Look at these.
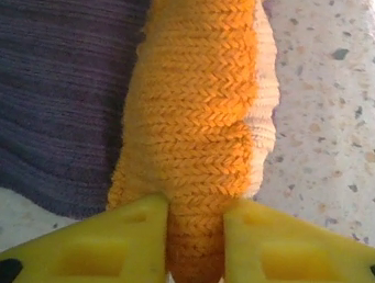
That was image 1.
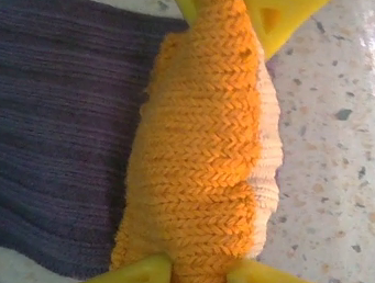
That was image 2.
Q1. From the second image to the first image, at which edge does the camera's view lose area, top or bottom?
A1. Top

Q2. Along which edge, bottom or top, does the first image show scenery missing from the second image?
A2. Bottom

